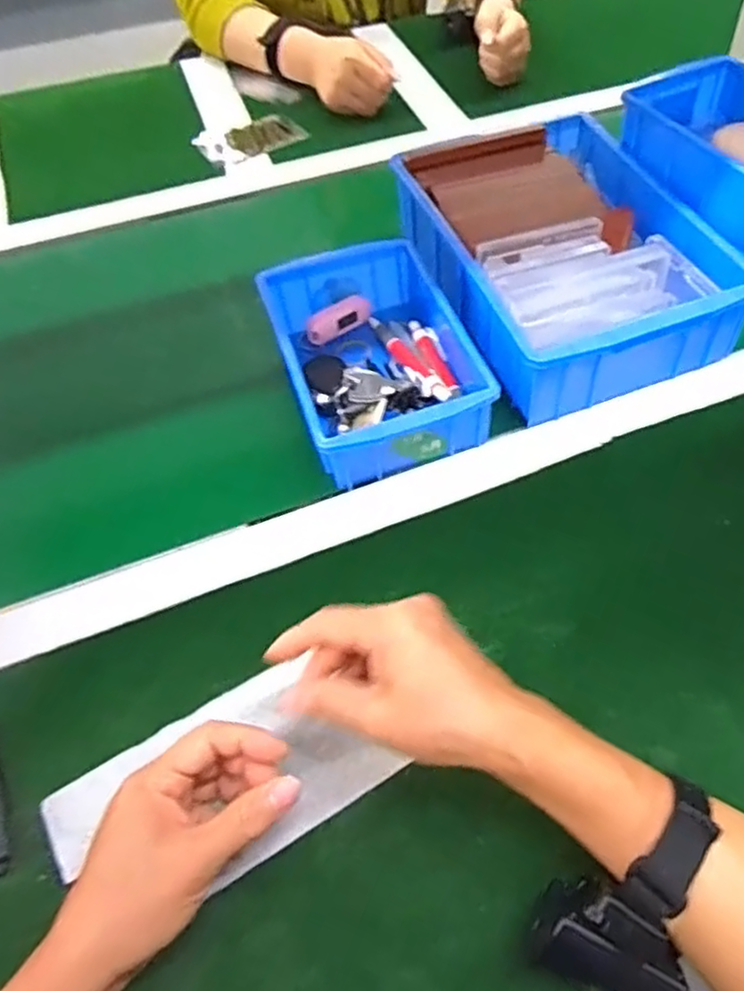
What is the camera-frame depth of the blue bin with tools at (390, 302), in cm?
57.3
